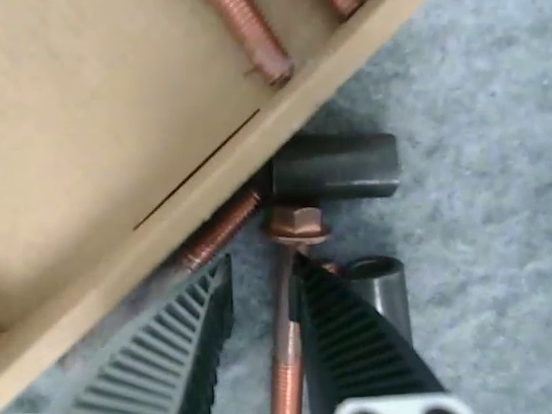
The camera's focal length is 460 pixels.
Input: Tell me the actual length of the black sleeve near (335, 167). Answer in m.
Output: 0.036
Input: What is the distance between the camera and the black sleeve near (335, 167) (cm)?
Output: 12.3
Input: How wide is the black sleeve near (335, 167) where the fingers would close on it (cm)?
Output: 1.8
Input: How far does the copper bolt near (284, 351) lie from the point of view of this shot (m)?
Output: 0.140
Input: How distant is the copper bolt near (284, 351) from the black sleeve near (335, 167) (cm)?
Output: 5.8
